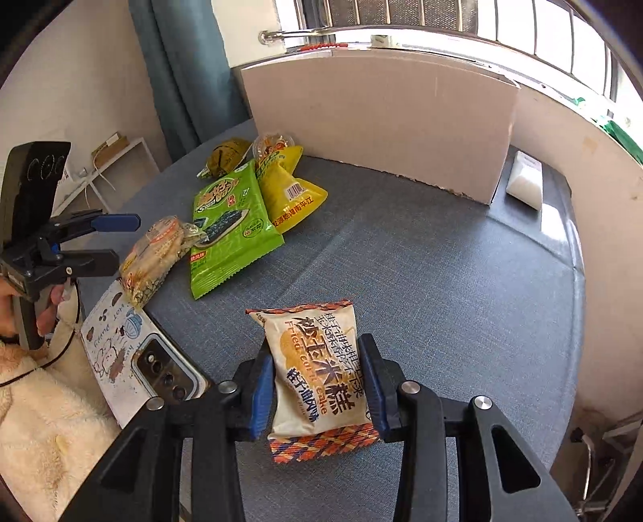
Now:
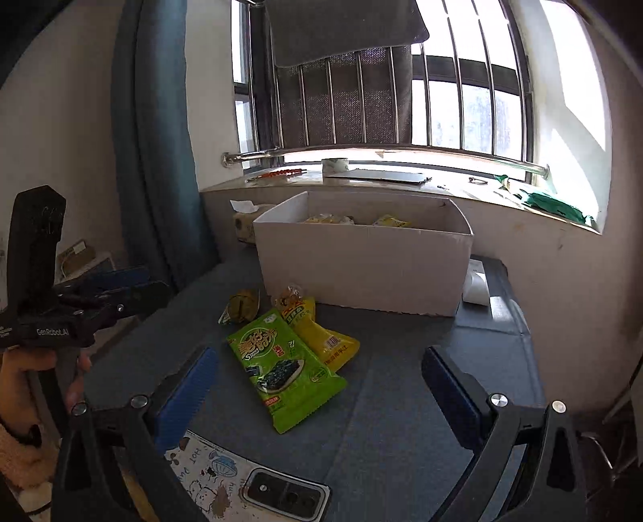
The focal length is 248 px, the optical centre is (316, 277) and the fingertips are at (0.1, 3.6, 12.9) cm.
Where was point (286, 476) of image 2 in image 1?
[172, 350]
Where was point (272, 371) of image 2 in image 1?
[214, 223]
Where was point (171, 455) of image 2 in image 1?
[104, 310]
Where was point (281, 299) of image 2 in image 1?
[265, 147]
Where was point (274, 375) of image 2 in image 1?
[214, 228]
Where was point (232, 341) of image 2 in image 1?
[198, 194]
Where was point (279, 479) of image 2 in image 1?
[165, 352]
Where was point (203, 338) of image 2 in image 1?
[177, 194]
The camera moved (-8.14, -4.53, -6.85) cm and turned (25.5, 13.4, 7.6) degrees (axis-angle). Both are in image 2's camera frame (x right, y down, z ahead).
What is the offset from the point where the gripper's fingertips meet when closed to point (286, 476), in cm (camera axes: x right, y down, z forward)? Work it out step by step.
Same point in image 1: (172, 350)
Lens distortion: too large to triangulate
Estimated depth ~ 14.3 cm
Right of the camera ~ -2.3 cm
Down from the camera ~ 15.1 cm
Offset = (right, down, depth) - fingertips = (-2.3, 15.1, 14.3) - (0.1, 3.6, 12.9) = (-2.4, 11.5, 1.4) cm
If I closed now, would that point be between the fingertips? no
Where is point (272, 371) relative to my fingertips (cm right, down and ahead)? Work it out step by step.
Same point in image 1: (214, 223)
Lens distortion: small
Without the rotation = (214, 223) rotated by (-25.5, -13.4, -7.6) degrees = (135, 357)
Shift in x = 135 - 272 = -137 px
Pixels from centre = 135 - 316 = -181 px
Depth = (focal length * move right - pixels from centre * move ahead) / shift = (248 * (-8.14) - (-181) * (-6.85)) / (-137) = (-2018.72 - 1239.85) / (-137) = -3258.57 / (-137) = 23.8 cm
Right of the camera ~ -4.5 cm
Down from the camera ~ 9.6 cm
Offset = (right, down, depth) - fingertips = (-4.5, 9.6, 23.8) - (0.1, 3.6, 12.9) = (-4.6, 6.0, 10.9) cm
If I closed now, would that point be between the fingertips? no
